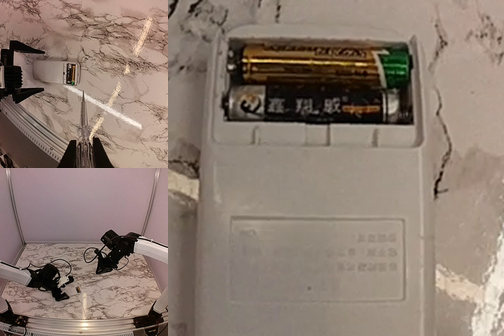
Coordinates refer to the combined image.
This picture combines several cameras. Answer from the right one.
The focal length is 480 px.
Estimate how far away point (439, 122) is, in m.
0.127
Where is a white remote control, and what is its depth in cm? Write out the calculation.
Position in the image: (316, 284)
Endpoints: (198, 253), (432, 253)
Apparent size = 432 − 198 = 234 px
True size ≈ 5.2 cm
Distance from the camera = focal length × true size / apparent size = 480 × 5.2 / 234 = 10.7 cm
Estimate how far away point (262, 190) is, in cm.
10.5
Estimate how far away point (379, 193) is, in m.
0.106
